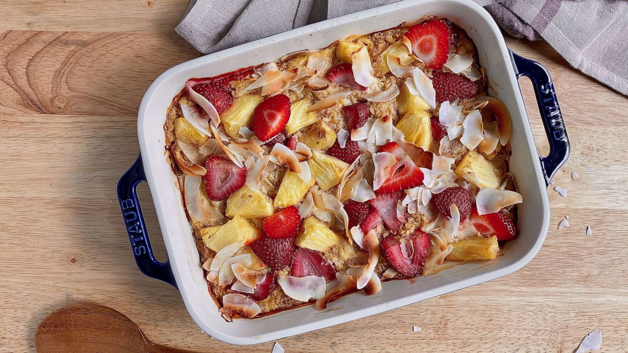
The distance from the camera to the blue dish handle at 546,113 is 46.3 centimetres.
Looking through the camera, the pineapple chunk at 229,233 is about 48.6 centimetres away.
A ruler laid along the pineapple chunk at 229,233 would read about 5.0 centimetres.
In real life, the toasted coconut flake at 372,259 is about 5.2 centimetres long.
As the crow flies, the pineapple chunk at 229,233 to the toasted coconut flake at 372,259 is 12.6 centimetres.
The width of the red strawberry slice at 407,252 is 4.0 centimetres.
